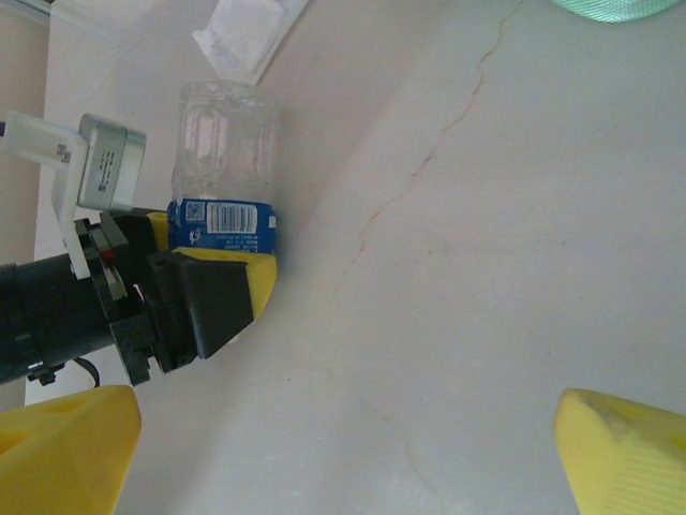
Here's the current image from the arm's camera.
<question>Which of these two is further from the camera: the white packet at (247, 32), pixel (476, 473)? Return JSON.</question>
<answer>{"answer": "white packet at (247, 32)"}</answer>
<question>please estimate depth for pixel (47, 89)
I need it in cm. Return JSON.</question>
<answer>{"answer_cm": 58.3}</answer>
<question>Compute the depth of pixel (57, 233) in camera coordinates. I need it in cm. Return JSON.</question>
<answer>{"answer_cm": 53.1}</answer>
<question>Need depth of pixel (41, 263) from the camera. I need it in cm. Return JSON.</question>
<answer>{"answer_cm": 21.6}</answer>
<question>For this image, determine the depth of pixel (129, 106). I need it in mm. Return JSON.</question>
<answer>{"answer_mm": 434}</answer>
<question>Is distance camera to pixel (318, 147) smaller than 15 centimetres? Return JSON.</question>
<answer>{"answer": false}</answer>
